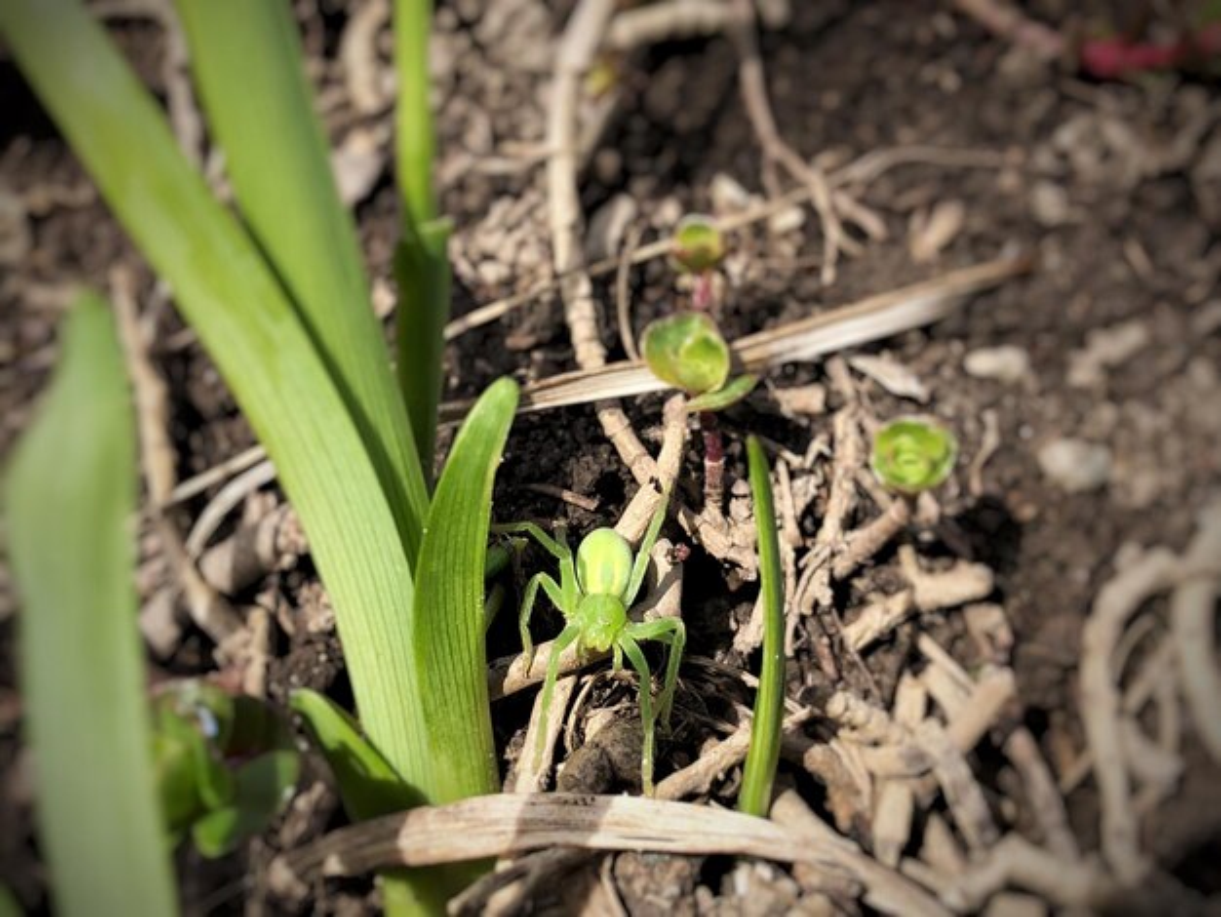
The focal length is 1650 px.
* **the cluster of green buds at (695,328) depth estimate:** 16.6cm
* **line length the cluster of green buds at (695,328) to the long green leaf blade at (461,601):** 3.7cm
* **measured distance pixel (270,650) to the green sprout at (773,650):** 6.1cm
